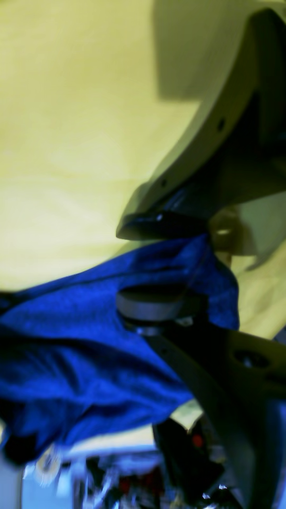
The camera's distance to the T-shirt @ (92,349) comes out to 0.169 metres.
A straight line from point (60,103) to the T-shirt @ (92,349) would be 0.158 metres long.
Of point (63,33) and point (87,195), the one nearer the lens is point (63,33).
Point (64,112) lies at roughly 0.086 metres from the camera.
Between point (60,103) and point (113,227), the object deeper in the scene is point (113,227).
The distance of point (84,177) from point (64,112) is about 0.027 metres.
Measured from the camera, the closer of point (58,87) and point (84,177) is point (58,87).
